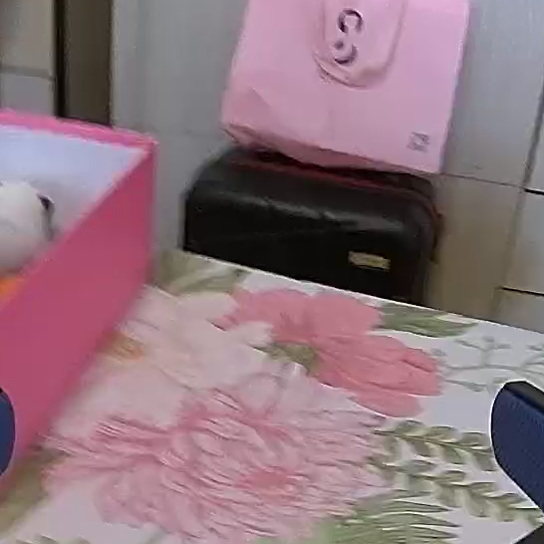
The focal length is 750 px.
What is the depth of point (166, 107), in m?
1.235
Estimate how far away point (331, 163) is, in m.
1.062
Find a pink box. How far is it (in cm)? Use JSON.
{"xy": [37, 343], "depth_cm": 37.9}
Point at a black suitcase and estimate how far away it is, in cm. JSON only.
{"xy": [358, 230], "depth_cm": 99.6}
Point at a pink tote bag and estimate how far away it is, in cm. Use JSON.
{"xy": [347, 68], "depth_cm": 101.3}
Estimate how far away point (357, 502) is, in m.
0.384
